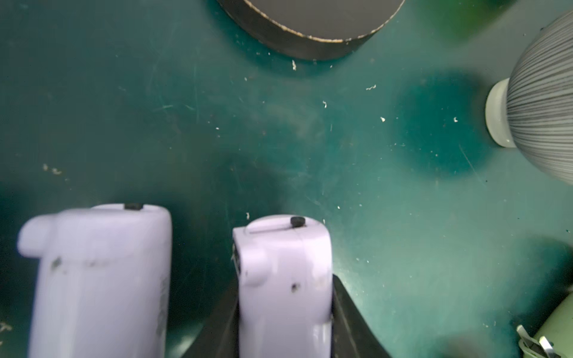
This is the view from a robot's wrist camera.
- gap fingertips the small black nub located at <297, 221>: 3 cm.
